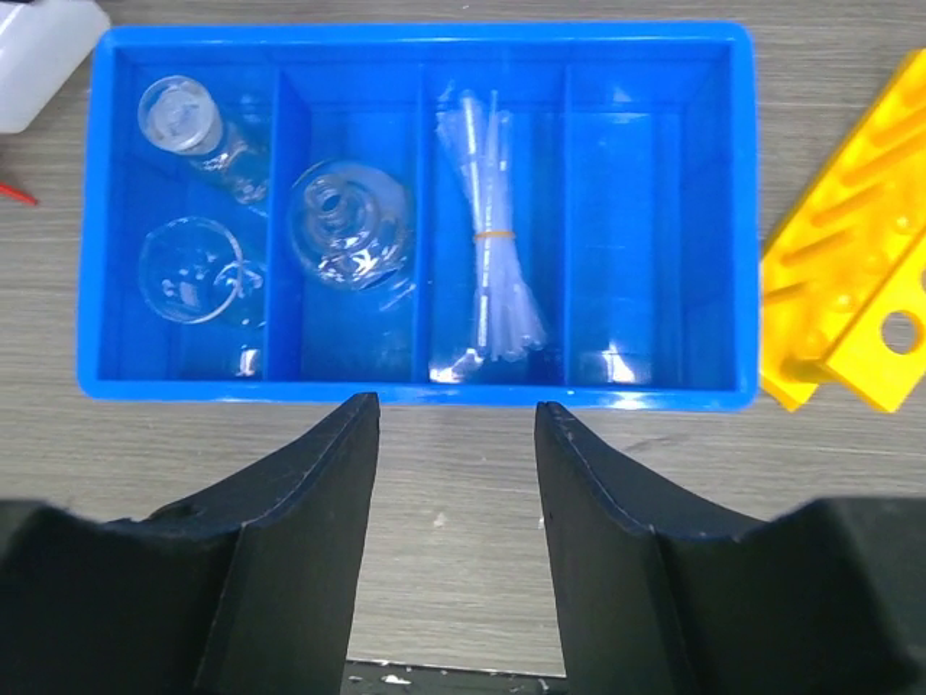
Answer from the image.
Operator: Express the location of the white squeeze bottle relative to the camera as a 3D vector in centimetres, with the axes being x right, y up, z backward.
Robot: (-26.6, 18.3, -34.8)
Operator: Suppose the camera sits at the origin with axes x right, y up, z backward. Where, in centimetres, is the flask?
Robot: (-6.0, 6.6, -29.1)
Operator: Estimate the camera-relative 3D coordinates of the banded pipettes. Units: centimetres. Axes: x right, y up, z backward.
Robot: (1.2, 6.4, -33.9)
